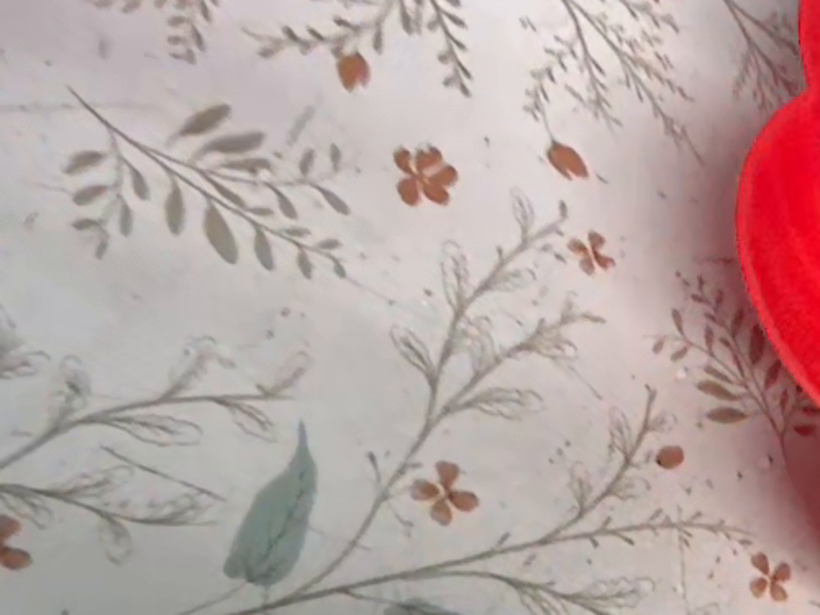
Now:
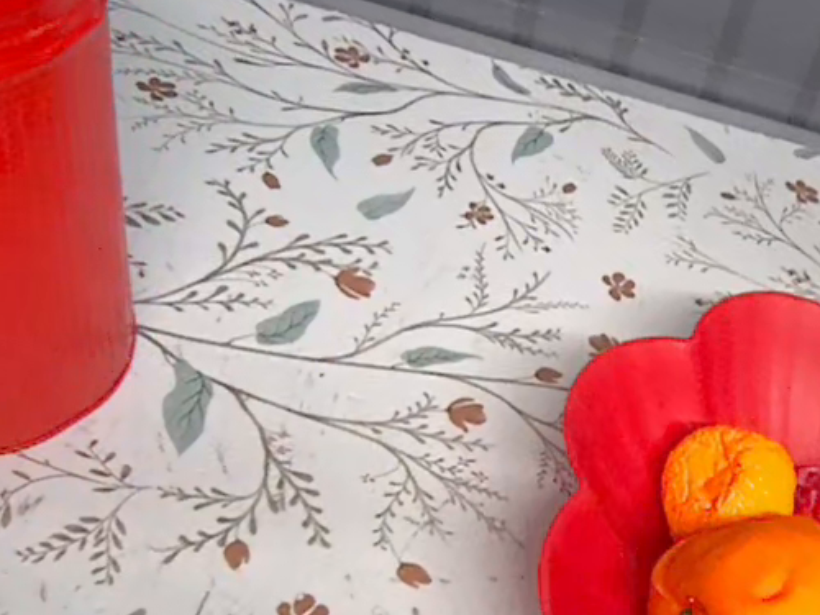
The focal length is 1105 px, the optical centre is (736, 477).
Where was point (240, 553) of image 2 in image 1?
[357, 71]
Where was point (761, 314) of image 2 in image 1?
out of view
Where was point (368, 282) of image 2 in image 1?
out of view
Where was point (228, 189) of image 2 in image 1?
out of view
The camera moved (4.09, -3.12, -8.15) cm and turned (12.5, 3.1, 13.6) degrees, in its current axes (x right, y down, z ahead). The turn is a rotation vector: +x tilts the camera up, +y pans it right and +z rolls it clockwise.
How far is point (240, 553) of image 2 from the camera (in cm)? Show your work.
Same point in image 1: (357, 71)
Lens distortion: small, but non-square pixels can throw off triangulation
Depth by eye: about 36.7 cm
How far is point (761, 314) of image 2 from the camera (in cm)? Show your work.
Same point in image 1: out of view, so can't triangulate
Depth by eye: about 45.7 cm
